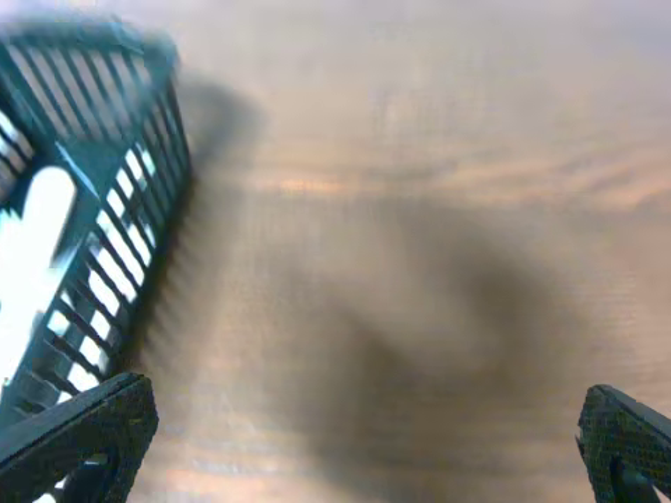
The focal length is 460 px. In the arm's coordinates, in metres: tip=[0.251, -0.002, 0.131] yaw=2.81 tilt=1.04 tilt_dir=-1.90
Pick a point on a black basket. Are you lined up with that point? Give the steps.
Black basket: pixel (49, 92)
Spot straight below the gripper: (365, 498)
Offset right in the picture ≈ -0.198 m
Offset up in the picture ≈ 0.213 m
Picture right, in the arm's axes = (cos(yaw), sin(yaw)) = (cos(2.81), sin(2.81)) = (-0.946, 0.326)
Picture up, in the arm's axes = (-sin(yaw), cos(yaw)) = (-0.326, -0.946)
Move = offset right · picture right + offset up · picture up = -0.198 · (-0.946, 0.326) + 0.213 · (-0.326, -0.946) = (0.118, -0.266) m
Target = tip + move = (0.251, -0.002) + (0.118, -0.266) = (0.369, -0.268) m
Distance to move = √(0.118² + (-0.266)²) = 0.291 m
Lined up (within 0.02 m)? 0.291 ≥ 0.02, so no
